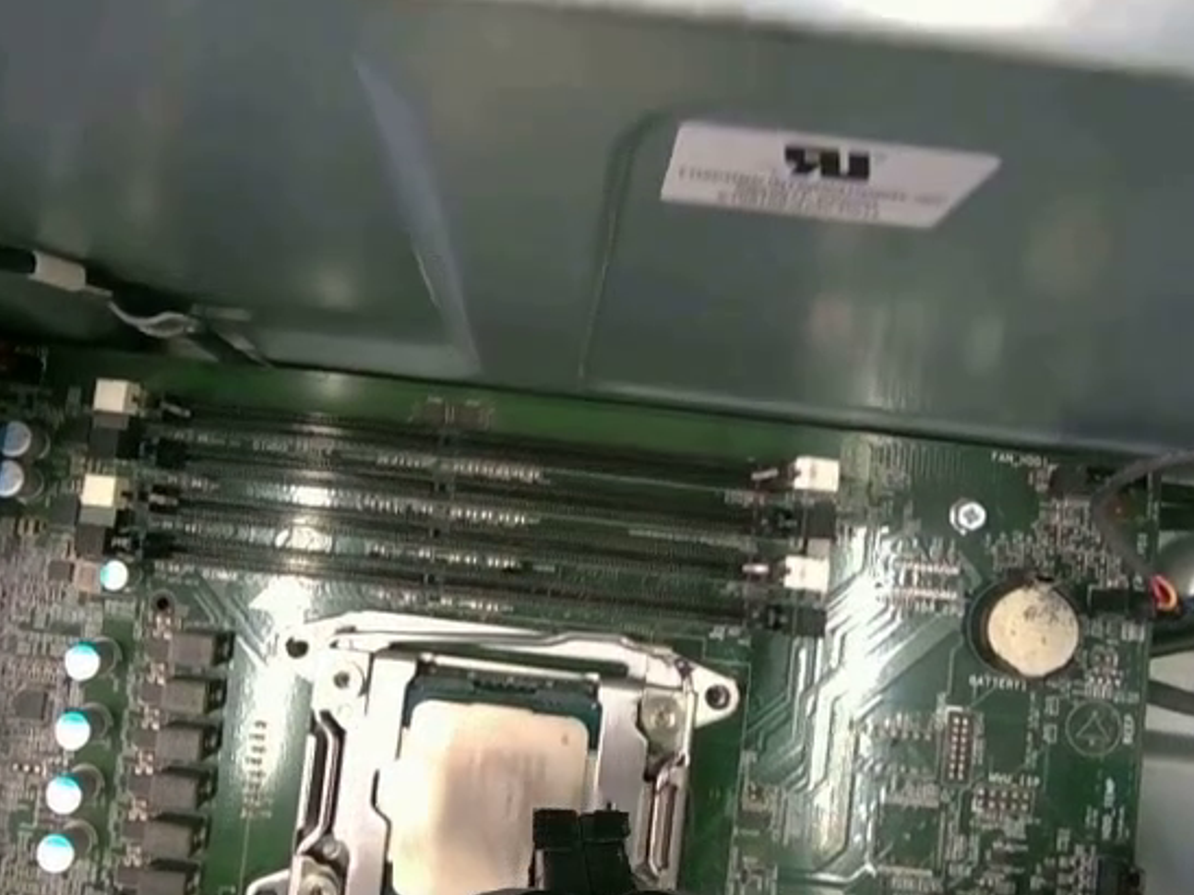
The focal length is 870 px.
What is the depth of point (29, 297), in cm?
17.0
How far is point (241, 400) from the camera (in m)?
0.196
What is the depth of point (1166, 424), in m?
0.167
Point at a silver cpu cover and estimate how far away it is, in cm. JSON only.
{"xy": [452, 730], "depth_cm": 18.5}
